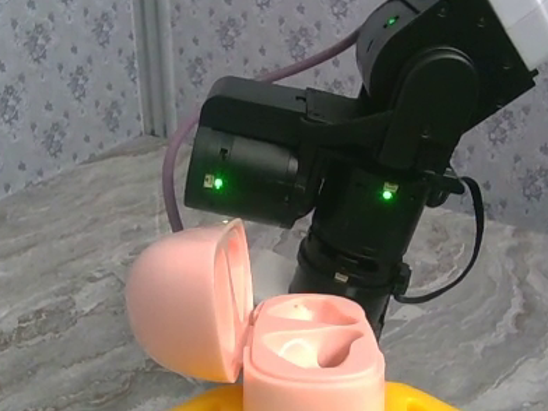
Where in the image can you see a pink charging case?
(309, 399)

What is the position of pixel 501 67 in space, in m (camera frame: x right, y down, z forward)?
(0.095, -0.057, 0.226)

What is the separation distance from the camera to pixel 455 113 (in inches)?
8.98

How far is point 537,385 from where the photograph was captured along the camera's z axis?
1.408 ft

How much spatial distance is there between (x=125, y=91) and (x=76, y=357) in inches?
21.31

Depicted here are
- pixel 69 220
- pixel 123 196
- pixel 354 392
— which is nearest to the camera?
pixel 354 392

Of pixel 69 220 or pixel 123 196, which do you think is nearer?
pixel 69 220

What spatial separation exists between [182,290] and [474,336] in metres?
0.460

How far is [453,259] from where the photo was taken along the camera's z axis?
59.5 cm

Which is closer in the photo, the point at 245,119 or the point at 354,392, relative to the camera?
the point at 354,392

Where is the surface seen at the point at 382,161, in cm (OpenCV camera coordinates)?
(4.8, -1.9, 24.0)

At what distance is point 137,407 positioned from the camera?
0.401 m

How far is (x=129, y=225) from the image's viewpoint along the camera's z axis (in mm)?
636

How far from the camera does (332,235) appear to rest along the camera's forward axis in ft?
0.876

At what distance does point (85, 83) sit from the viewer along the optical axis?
2.644 feet

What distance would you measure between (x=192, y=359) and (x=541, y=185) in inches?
28.12

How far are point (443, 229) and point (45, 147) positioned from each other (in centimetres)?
54.0

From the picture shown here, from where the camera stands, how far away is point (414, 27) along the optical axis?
220 mm
